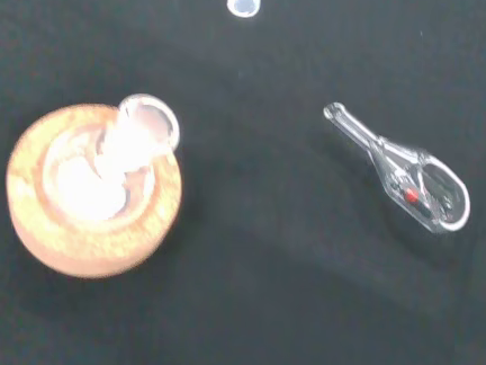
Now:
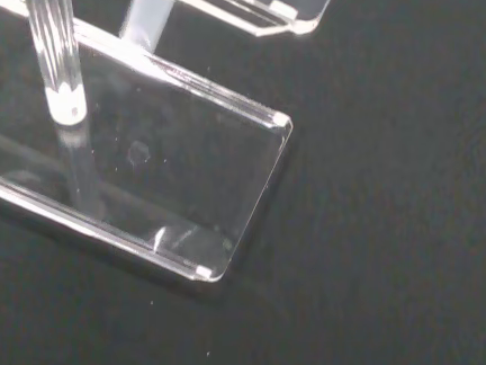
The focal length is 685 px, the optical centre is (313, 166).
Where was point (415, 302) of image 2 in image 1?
out of view
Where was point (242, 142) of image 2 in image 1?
out of view
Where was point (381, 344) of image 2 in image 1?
[301, 10]
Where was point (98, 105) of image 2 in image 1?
out of view
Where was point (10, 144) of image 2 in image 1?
out of view
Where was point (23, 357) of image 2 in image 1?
out of view
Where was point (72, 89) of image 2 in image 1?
out of view
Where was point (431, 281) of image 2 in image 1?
out of view
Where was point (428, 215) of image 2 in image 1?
out of view
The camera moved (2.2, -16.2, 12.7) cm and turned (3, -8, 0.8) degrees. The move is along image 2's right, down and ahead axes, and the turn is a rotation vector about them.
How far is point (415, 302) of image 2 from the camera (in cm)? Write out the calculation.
Same point in image 1: out of view, so can't triangulate
Depth by eye ≈ 33.5 cm
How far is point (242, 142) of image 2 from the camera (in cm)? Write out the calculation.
Same point in image 1: out of view, so can't triangulate
Depth by eye ≈ 34.8 cm
